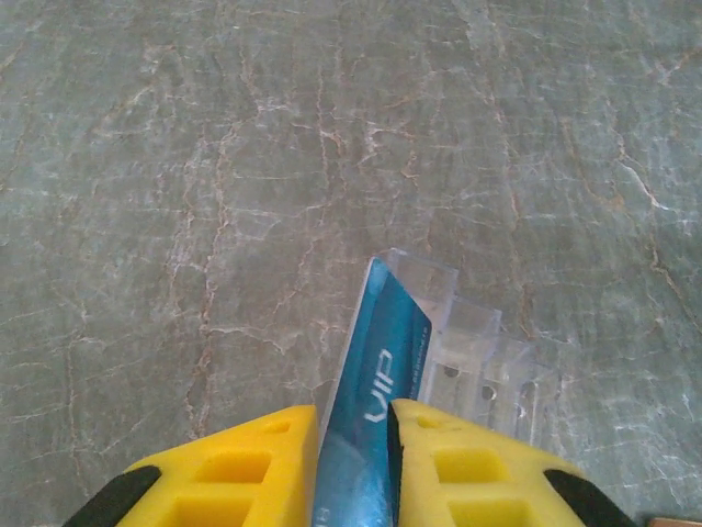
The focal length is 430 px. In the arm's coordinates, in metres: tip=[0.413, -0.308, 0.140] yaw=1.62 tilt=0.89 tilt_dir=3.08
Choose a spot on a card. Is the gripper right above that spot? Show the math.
Card: pixel (372, 395)
Going straight down, the gripper lands at: (344, 428)
Gap right in the image ≈ 0.008 m
Gap up in the image ≈ 0.009 m
Image right, in the arm's axes = (cos(yaw), sin(yaw)) = (cos(1.62), sin(1.62)) = (-0.049, 0.999)
Image up, in the arm's axes = (-sin(yaw), cos(yaw)) = (-0.999, -0.049)
Move = gap right * image right + gap up * image up = 0.008 * (-0.049, 0.999) + 0.009 * (-0.999, -0.049) = (-0.009, 0.008) m
Goal = tip + move = (0.413, -0.308) + (-0.009, 0.008) = (0.404, -0.300) m
Distance to move = sqrt((-0.009)^2 + 0.008^2) = 0.012 m
Lined up (within 0.02 m)? 0.012 < 0.02, so yes
